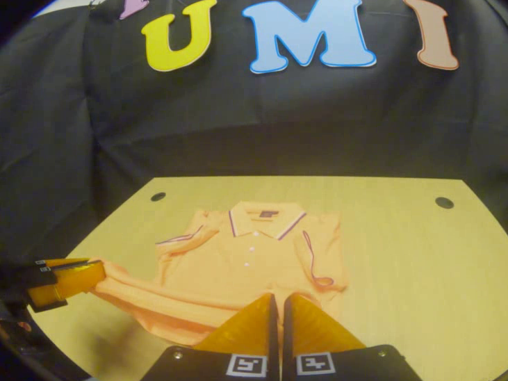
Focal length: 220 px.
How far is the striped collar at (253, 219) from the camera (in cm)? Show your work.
True size ≈ 15.3 cm
Edges: (229, 219), (297, 221)
Size in the image = √((297 − 229)² + (221 − 219)²) = 68 px
Depth = focal length × true size / size in the image = 220 × 15.3 / 68 = 49.5 cm
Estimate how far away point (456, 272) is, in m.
0.283
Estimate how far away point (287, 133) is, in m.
0.619
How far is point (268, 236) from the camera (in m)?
0.438
